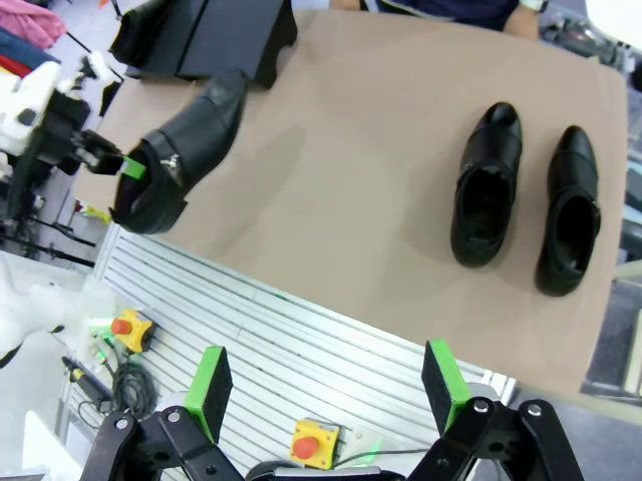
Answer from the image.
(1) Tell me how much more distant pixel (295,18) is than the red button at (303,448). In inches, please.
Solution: 6.4
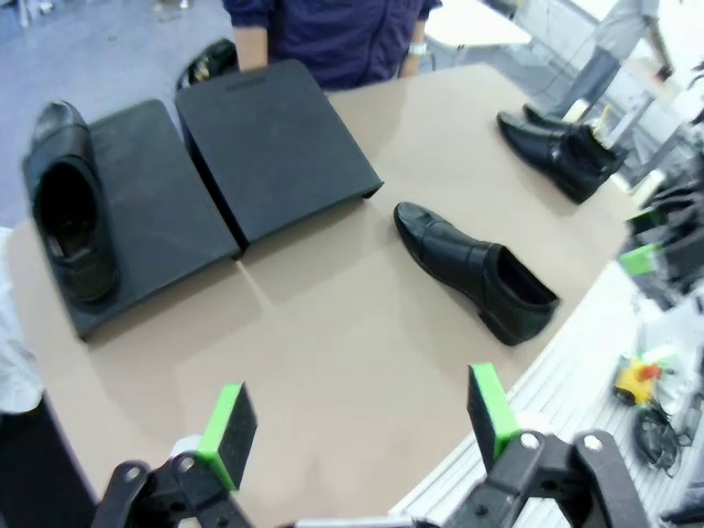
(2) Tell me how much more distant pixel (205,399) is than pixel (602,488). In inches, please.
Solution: 13.4
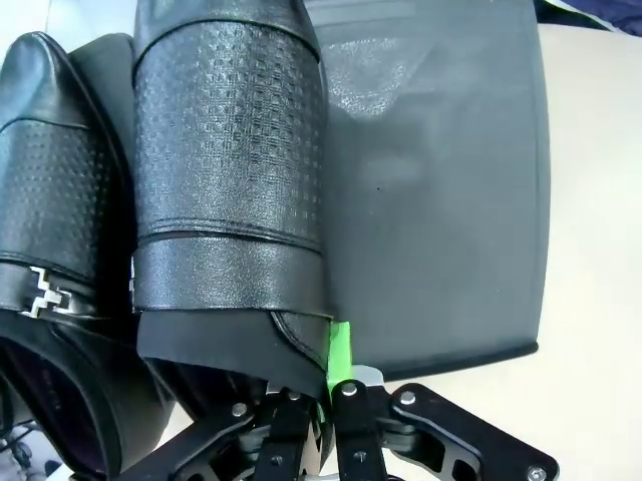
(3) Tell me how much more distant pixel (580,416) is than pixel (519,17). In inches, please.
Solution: 5.6
